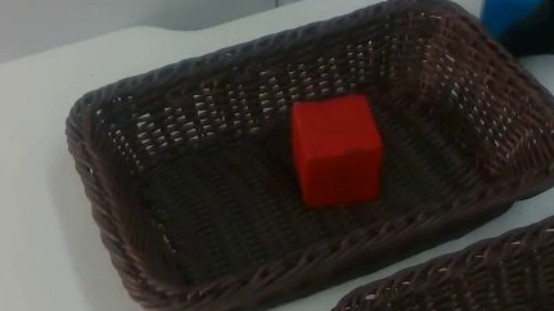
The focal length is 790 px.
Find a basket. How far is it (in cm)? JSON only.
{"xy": [108, 186], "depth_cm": 47.0}
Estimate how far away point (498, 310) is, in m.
0.464
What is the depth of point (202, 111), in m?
0.548
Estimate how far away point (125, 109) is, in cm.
52.6
